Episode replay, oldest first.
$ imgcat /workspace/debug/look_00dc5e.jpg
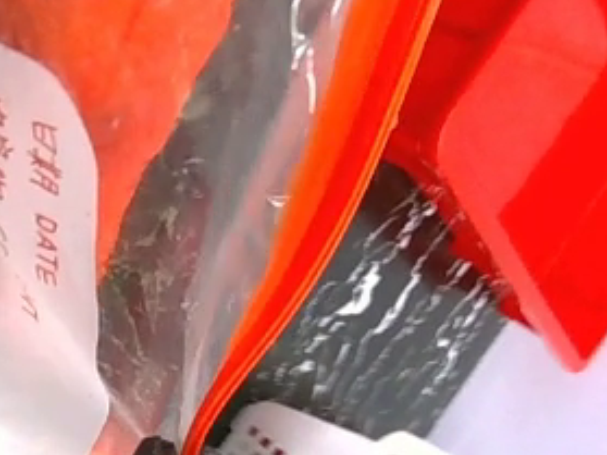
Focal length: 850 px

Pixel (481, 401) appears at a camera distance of 82.5 centimeters.
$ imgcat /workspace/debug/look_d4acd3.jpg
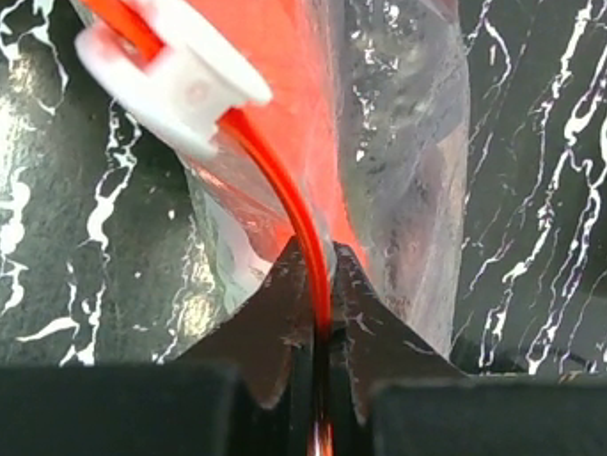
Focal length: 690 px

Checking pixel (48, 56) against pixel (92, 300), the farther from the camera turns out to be pixel (92, 300).
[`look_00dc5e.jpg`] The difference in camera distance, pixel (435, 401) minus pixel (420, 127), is 35.4 centimeters.
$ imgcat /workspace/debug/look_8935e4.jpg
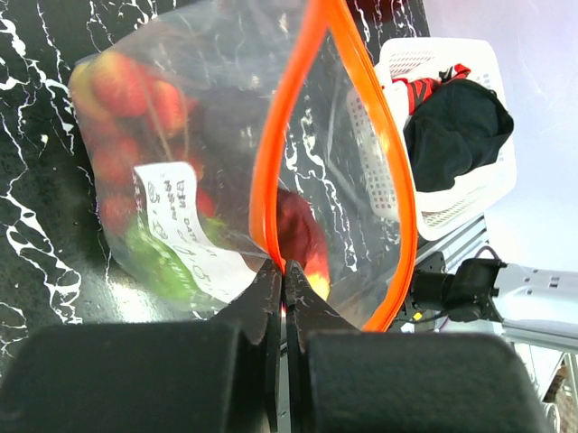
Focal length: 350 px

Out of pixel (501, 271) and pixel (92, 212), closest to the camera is pixel (92, 212).
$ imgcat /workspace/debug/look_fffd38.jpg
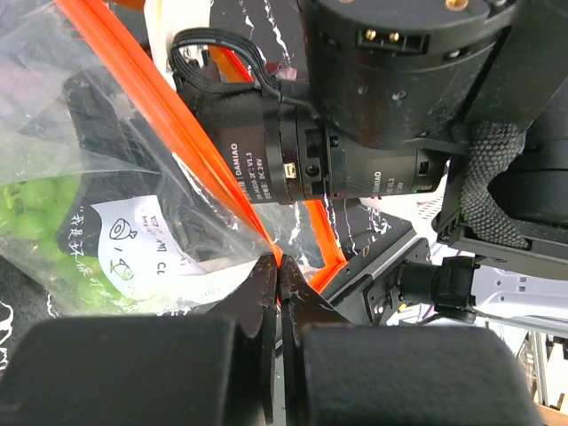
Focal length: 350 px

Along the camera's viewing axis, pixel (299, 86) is 14.6 centimeters out.
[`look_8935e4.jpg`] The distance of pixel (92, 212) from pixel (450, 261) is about 63.0 centimeters.
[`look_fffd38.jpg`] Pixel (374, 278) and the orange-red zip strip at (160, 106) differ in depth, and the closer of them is the orange-red zip strip at (160, 106).
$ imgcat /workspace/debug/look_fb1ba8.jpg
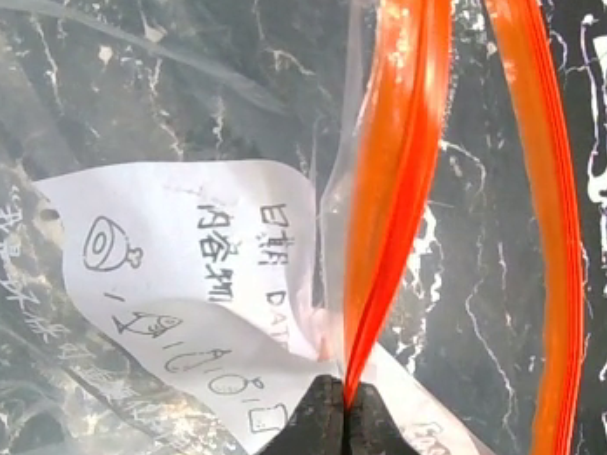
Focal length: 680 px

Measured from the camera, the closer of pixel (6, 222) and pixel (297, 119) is pixel (6, 222).
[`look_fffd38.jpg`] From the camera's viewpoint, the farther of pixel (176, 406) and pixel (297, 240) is pixel (297, 240).
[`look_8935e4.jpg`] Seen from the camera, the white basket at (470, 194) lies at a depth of 60.2 centimeters.
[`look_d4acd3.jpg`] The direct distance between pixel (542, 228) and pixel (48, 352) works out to 31.3 centimeters.
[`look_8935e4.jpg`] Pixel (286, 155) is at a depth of 45.7 centimeters.
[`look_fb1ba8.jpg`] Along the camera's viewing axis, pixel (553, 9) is 37.0 centimeters out.
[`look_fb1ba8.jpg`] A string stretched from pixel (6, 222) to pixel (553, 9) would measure 29.1 centimeters.
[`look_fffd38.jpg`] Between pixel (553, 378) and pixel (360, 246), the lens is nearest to pixel (360, 246).
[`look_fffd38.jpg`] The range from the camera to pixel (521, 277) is 39.4 centimeters.
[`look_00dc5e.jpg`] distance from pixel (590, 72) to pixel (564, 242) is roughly 15.8 centimeters
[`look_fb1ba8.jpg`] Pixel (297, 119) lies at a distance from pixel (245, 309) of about 9.0 centimeters.
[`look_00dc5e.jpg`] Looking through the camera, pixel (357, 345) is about 61.1 centimeters away.
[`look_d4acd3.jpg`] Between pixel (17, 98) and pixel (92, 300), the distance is 9.3 centimeters.
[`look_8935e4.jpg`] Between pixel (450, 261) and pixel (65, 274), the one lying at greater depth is pixel (450, 261).
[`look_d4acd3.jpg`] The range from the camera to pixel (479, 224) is 41.9 centimeters.
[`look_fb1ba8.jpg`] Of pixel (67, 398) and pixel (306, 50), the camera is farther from pixel (306, 50).
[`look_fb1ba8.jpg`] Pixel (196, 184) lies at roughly 28.3 centimeters from the camera.
